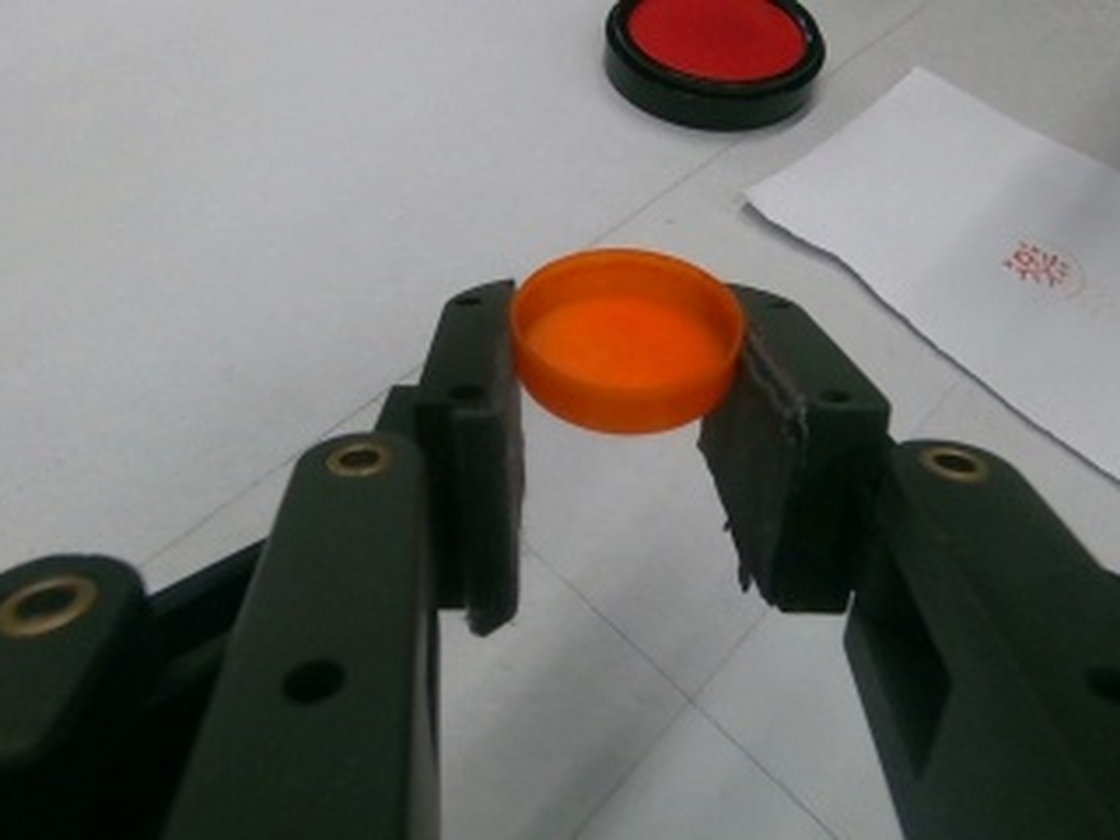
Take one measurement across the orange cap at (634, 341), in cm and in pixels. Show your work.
True size ~ 2.6 cm
Opposite edges: (516, 341), (743, 341)
Size in pixels = 743 - 516 = 227 px
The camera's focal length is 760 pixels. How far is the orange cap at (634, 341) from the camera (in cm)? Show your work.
Distance from the camera = focal length * true size / size in pixels = 760 * 2.6 / 227 = 8.7 cm
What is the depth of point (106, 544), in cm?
14.9
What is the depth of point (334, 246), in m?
0.197
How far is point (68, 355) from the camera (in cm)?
17.3
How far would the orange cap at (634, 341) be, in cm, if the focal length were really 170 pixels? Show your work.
Distance from the camera = focal length * true size / size in pixels = 170 * 2.6 / 227 = 1.9 cm
